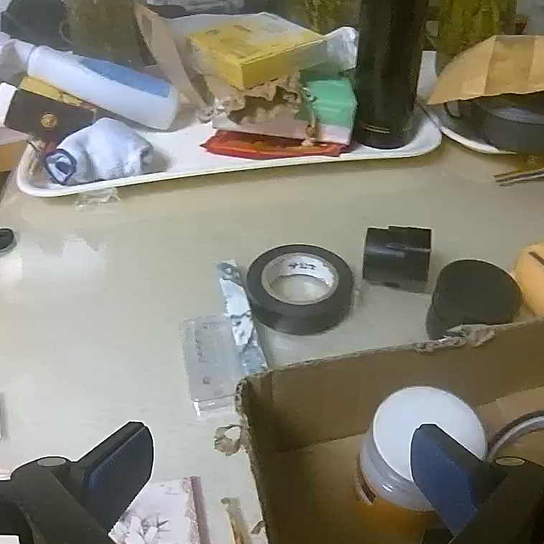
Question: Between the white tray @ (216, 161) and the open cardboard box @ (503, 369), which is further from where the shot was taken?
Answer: the white tray

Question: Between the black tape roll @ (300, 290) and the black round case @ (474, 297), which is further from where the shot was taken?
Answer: the black tape roll

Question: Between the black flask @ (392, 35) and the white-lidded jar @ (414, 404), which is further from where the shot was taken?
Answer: the black flask

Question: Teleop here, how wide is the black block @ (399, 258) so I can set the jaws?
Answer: Somewhere near 4.6 centimeters.

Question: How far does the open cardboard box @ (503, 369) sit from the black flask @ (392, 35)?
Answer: 32.6 centimeters or so.

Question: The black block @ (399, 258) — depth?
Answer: The black block @ (399, 258) sits about 35.1 centimeters away.

